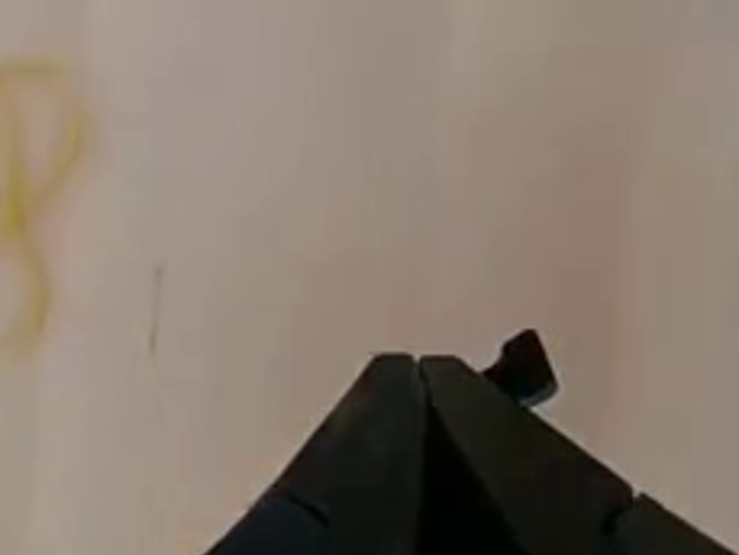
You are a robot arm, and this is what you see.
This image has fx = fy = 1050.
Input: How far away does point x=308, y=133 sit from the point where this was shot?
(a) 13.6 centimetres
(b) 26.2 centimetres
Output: (b)
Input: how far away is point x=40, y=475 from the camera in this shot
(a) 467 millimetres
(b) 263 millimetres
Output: (b)
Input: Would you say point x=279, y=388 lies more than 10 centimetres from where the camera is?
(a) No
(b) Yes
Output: (b)
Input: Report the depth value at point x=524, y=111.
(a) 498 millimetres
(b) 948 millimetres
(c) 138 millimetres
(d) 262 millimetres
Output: (d)
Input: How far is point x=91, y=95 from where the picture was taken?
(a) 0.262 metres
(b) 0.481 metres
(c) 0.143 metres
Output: (a)
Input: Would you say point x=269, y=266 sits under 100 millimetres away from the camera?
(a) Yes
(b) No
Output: (b)
